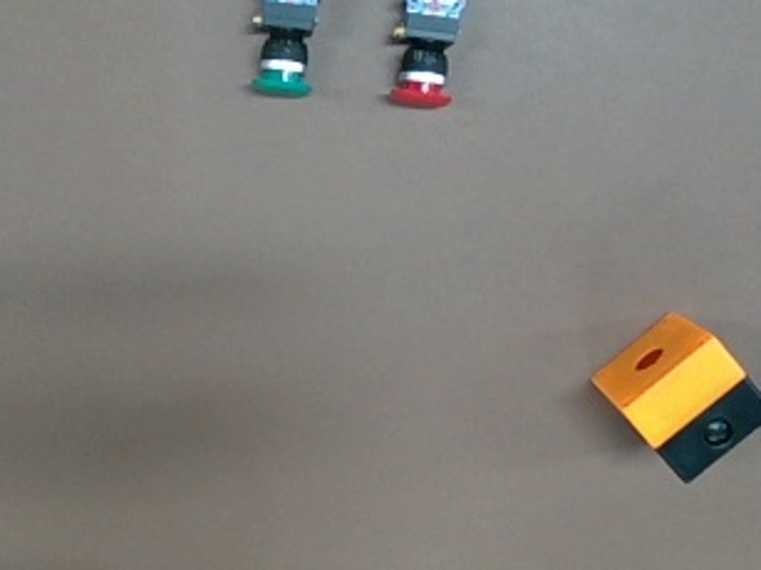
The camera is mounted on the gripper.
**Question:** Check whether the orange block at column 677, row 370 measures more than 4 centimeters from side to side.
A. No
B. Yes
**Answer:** B

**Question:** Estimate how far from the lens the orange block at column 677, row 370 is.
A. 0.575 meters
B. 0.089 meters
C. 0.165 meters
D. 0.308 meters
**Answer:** A

